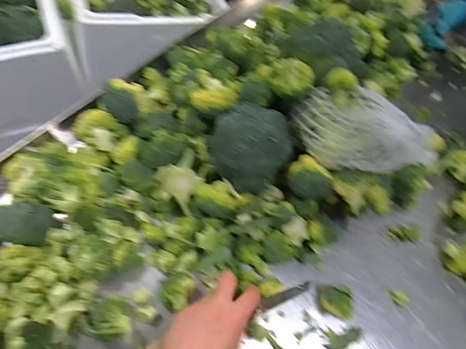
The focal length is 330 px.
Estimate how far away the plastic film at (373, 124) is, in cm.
40.8
